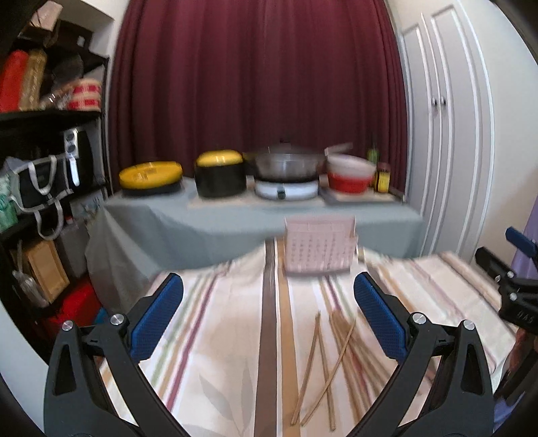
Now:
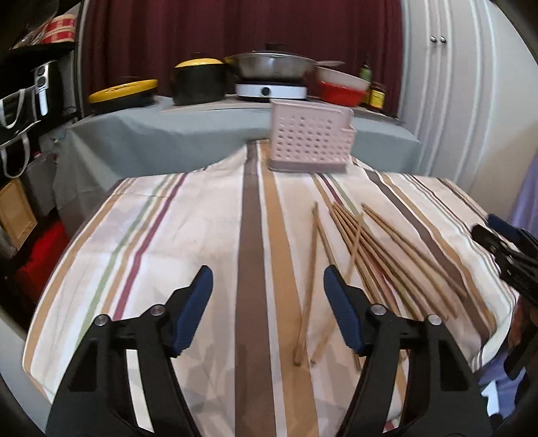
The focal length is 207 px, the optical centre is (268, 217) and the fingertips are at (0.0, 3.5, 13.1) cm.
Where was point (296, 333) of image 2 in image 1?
[294, 407]
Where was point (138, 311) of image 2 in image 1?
[189, 398]
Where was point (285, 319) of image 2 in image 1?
[288, 398]
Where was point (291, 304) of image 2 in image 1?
[292, 389]
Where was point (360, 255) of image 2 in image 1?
[346, 355]
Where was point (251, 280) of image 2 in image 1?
[266, 375]
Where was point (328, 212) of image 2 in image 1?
[328, 319]
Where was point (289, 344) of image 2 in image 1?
[288, 413]
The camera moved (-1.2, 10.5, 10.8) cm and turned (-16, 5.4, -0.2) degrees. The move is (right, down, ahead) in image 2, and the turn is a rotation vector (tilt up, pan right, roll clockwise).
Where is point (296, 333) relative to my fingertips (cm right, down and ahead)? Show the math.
Match in image 1: (294, 407)
Lens distortion: too large to triangulate
Depth by eye ≈ 16.6 cm
Right of the camera ≈ 2.6 cm
Down from the camera ≈ 10.6 cm
From the fingertips = (right, down, depth) - fingertips = (2.6, 10.6, 16.6) - (0.0, 3.5, 13.1) = (2.6, 7.1, 3.5) cm
Between the fingers? no
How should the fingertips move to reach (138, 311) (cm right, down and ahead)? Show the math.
Match in image 1: (189, 398)
Lens distortion: large, but it has little effect on this depth
Without the rotation = (189, 398) rotated by (16, -5.4, 0.2) degrees = (181, 318)
Disparity in x = 181 - 138 = 43 px
Pixels from centre = 181 - 268 = -87 px
Depth = (focal length * move right - pixels from centre * move ahead) / disparity = (207 * (-1.2) - (-87) * 10.8) / 43 = (-248.4 - (-939.6)) / 43 = 691.2 / 43 = 16.1 cm
Right of the camera ≈ -13.0 cm
Down from the camera ≈ 9.4 cm
From the fingertips = (right, down, depth) - fingertips = (-13.0, 9.4, 16.1) - (0.0, 3.5, 13.1) = (-13.0, 5.9, 3.0) cm
Between the fingers? no
